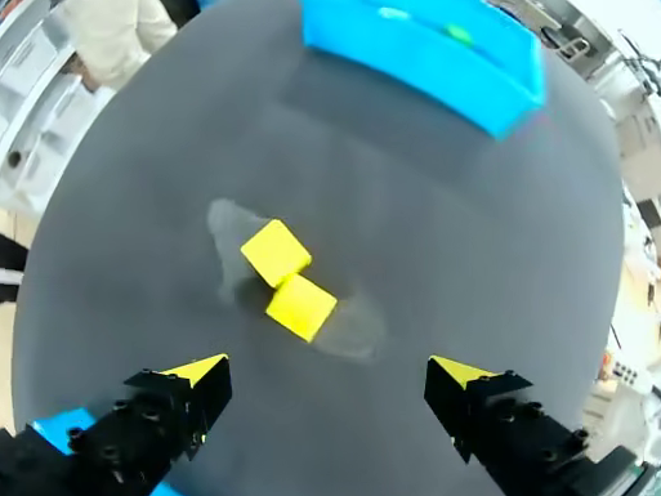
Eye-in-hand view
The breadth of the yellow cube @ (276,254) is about 0.030 m.
